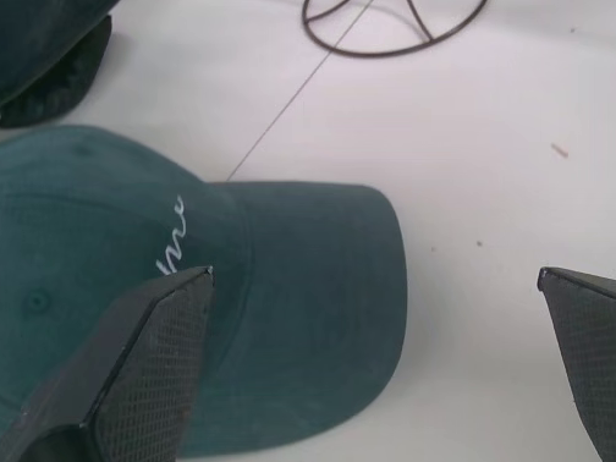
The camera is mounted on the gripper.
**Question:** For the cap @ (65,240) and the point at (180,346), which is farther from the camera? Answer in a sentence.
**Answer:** Of the cap @ (65,240) and the point at (180,346), the more distant from the viewpoint is the cap @ (65,240).

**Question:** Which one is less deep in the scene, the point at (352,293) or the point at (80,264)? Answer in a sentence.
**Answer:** For the point at (352,293) versus the point at (80,264), closer to the camera is the point at (80,264).

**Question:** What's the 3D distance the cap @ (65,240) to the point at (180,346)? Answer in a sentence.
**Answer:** A straight line from the cap @ (65,240) to the point at (180,346) would be 122mm long.

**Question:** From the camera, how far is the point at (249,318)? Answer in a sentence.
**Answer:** The point at (249,318) appears at a camera distance of 220mm.

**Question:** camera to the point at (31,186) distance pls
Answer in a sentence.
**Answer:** The range from the camera to the point at (31,186) is 190mm.

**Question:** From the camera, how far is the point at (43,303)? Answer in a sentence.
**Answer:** The point at (43,303) sits 176mm from the camera.

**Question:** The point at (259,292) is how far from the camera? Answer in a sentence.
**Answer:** The point at (259,292) sits 224mm from the camera.

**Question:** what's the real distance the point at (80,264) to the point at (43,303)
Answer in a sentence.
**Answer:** In the real scene, the point at (80,264) and the point at (43,303) are separated by 18mm, point to point.

